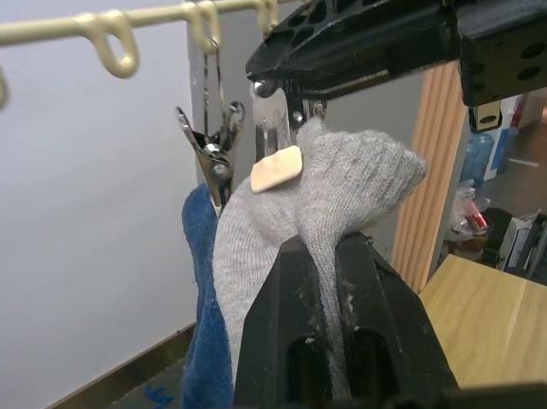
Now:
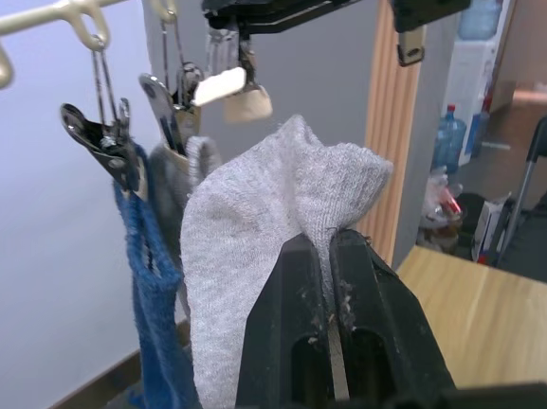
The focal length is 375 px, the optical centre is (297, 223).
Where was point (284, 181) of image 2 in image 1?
moved
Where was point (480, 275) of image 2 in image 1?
[518, 286]
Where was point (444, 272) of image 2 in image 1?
[481, 281]
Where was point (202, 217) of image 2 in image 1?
moved
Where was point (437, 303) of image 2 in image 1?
[475, 311]
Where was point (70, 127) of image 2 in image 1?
moved
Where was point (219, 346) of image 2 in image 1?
hidden
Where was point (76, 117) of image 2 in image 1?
moved
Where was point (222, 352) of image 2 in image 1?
hidden
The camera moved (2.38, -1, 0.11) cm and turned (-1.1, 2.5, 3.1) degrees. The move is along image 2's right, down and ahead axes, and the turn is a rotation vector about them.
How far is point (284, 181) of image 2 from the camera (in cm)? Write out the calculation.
Same point in image 1: it moved, so can't triangulate
Estimated depth ≈ 12.1 cm
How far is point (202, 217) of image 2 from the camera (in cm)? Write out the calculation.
Same point in image 1: it moved, so can't triangulate
Estimated depth ≈ 13.0 cm
